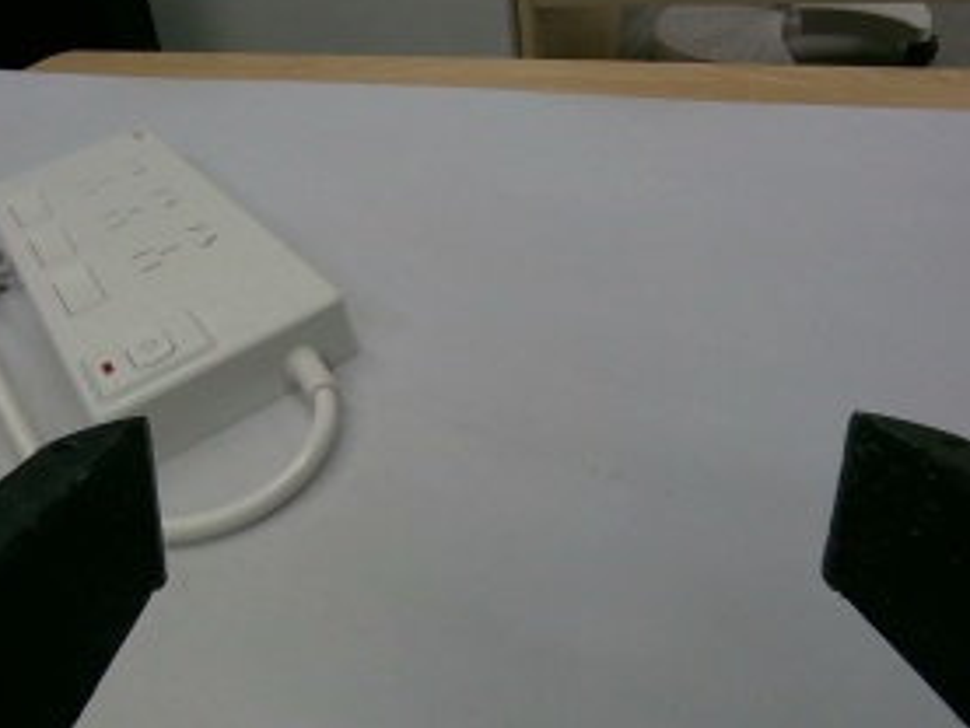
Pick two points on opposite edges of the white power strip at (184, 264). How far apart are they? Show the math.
Physical size: about 8.4 cm
Opposite edges: (51, 336), (261, 224)
Size in the image = sqrt((261 - 51)^2 + (336 - 224)^2) = 238 px
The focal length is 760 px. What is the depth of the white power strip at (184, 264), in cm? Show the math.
Depth = focal length * physical size / size in the image = 760 * 8.4 / 238 = 26.8 cm
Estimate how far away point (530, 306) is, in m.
0.27
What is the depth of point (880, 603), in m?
0.09
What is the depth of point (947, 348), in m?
0.22
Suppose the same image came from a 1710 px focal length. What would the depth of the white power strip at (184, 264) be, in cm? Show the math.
Depth = focal length * physical size / size in the image = 1710 * 8.4 / 238 = 60.4 cm
